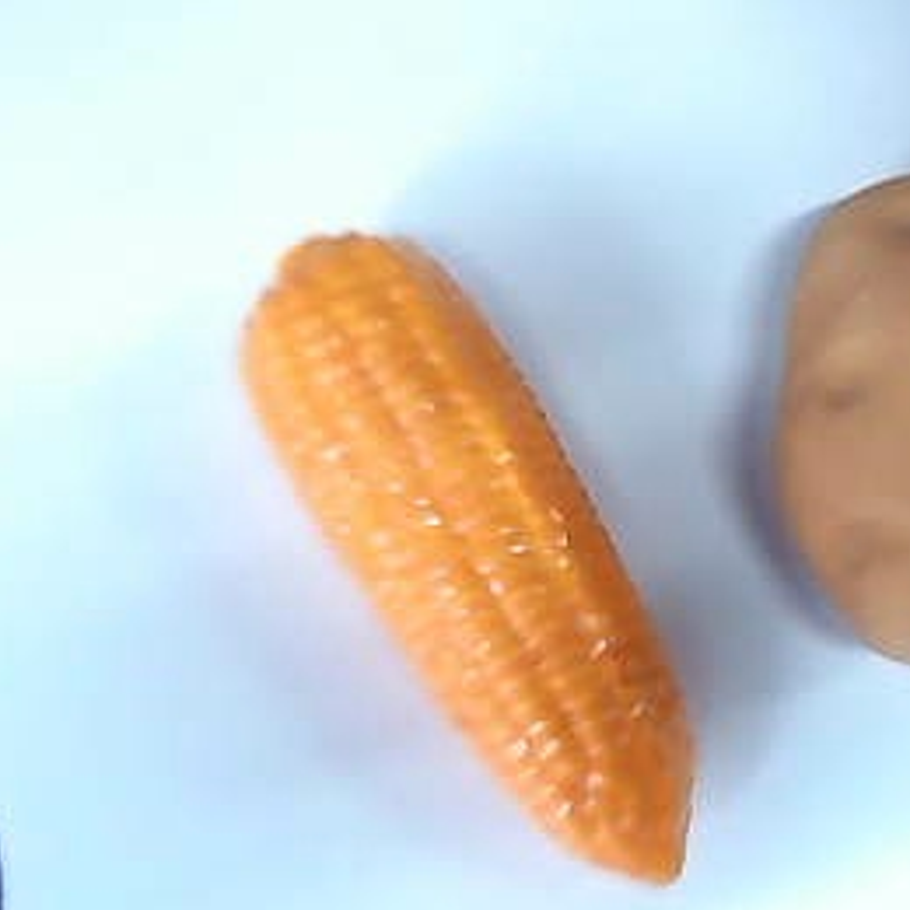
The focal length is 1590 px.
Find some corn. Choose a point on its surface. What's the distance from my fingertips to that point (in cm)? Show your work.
Where the fingertips would meet: at (543, 876), depth ≈ 13.3 cm
Corn: at (414, 439), depth ≈ 27.9 cm
Ahead = object depth − fingertip depth = 27.9 − 13.3 = 14.6 cm
Right of the fingertips ≈ -2.3 cm
Down from the fingertips ≈ -4.7 cm
Total distance = √(ahead² + right² + down²) = √(14.6² + (-2.3)² + (-4.7)²) = 15.5 cm
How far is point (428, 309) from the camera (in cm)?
29.0
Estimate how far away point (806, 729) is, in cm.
32.5
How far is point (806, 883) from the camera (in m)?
0.321
